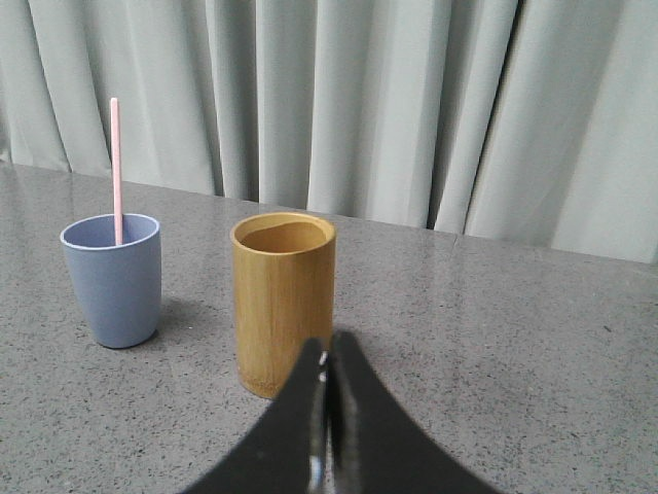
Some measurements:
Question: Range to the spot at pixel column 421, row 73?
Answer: ~26.0 inches

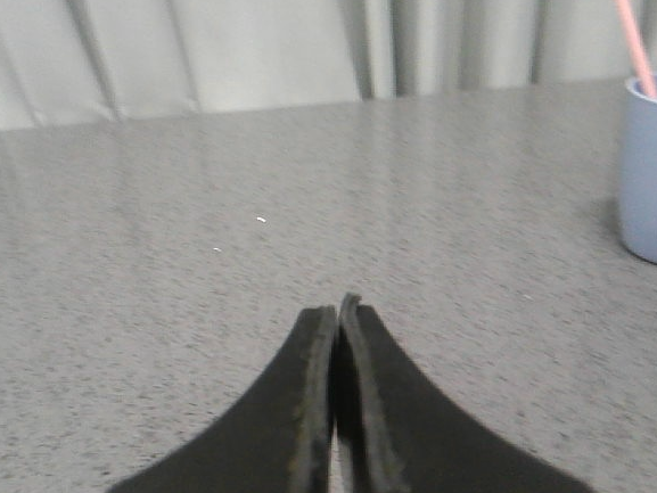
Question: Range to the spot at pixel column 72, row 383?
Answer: ~11.7 inches

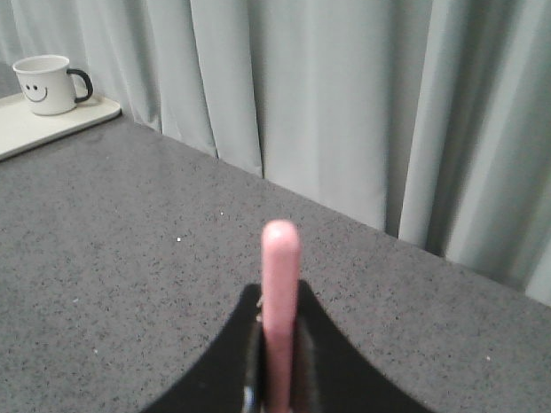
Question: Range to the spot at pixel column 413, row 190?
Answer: ~19.7 inches

